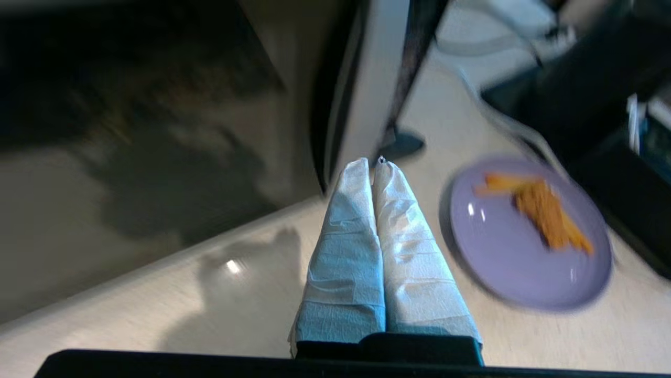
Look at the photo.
[request] From the camera, how far is pixel (179, 135)? Round it.
[reply] 23 cm
[request] From the camera, how far is pixel (180, 214)? Round it.
[reply] 30 cm
[request] From the camera, how far is pixel (623, 124)? Round it.
[reply] 43 cm
[request] From the camera, how far is pixel (234, 242)? Round it.
[reply] 38 cm
[request] From the camera, how far is pixel (86, 290)? Round it.
[reply] 32 cm
